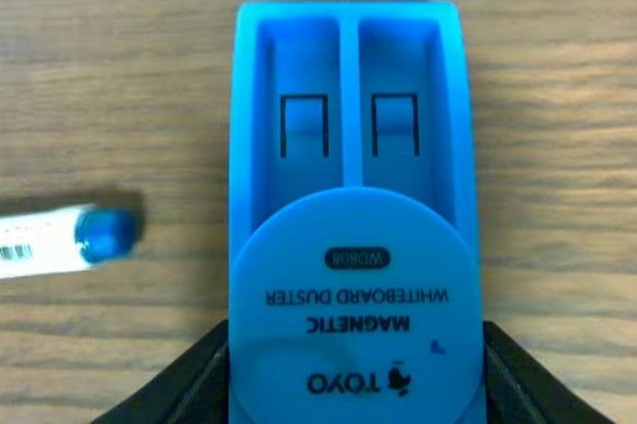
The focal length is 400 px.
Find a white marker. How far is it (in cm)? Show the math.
Location: (62, 240)
Edge pixels: (42, 213), (48, 272)
Size in the image = √((48 - 42)² + (272 - 213)²) = 59 px
Real size ≈ 1.5 cm
Distance = focal length × real size / size in the image = 400 × 1.5 / 59 = 10.2 cm
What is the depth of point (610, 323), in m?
0.11
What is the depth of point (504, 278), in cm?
11.1
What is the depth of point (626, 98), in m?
0.11
